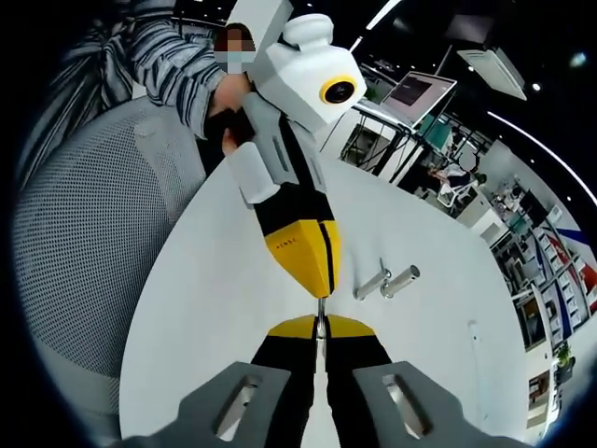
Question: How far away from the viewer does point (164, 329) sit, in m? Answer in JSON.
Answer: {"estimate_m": 0.136}

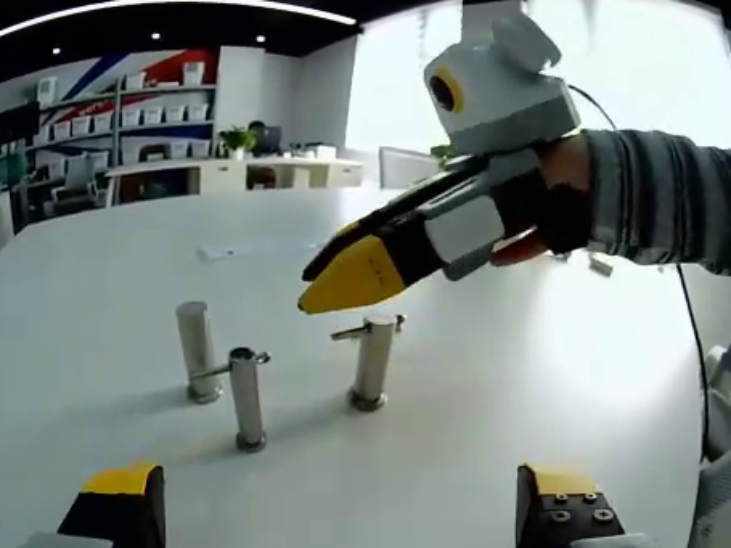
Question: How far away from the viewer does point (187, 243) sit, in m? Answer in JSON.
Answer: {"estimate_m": 0.491}

